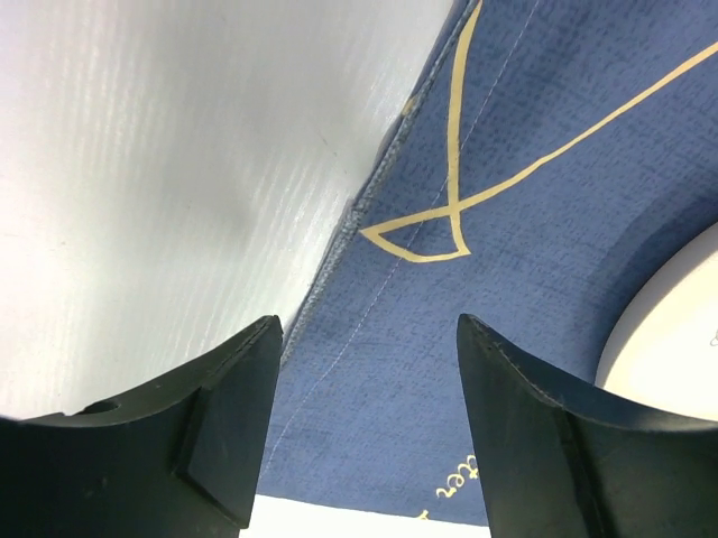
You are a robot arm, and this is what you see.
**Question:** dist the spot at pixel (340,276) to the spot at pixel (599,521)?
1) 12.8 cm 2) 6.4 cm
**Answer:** 1)

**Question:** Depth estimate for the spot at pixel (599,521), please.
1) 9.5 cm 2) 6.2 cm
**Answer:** 2)

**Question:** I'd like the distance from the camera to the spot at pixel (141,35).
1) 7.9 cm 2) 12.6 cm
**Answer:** 2)

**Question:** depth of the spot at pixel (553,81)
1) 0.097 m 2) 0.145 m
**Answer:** 2)

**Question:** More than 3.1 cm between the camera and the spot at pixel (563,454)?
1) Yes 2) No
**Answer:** 1)

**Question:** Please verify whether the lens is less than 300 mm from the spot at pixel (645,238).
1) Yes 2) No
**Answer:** 1)

